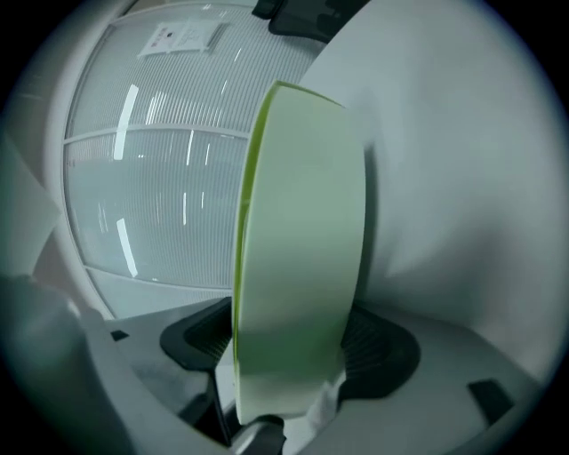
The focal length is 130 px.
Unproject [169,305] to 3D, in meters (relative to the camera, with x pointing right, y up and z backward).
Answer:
(-0.980, -0.631, -0.854)

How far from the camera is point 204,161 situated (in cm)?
59.1

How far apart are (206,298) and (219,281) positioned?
0.22m

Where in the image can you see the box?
[302, 222]

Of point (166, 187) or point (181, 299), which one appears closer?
point (166, 187)

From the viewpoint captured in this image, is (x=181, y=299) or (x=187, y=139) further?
(x=181, y=299)

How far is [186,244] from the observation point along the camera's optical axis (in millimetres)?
731

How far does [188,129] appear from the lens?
49.5cm

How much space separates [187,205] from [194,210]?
0.05m

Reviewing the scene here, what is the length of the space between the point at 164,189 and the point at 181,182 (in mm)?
117

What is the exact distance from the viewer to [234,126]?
0.56 m

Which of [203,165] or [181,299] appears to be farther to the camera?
[181,299]

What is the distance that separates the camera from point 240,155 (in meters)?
0.63

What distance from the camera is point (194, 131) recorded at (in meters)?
0.51

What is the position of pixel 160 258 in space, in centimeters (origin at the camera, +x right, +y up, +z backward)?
(-82.9, -17.9, -70.6)

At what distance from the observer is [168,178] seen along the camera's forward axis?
22.12 inches

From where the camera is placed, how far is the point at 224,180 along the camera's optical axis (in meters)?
0.66

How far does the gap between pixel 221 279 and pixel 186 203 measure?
0.58m
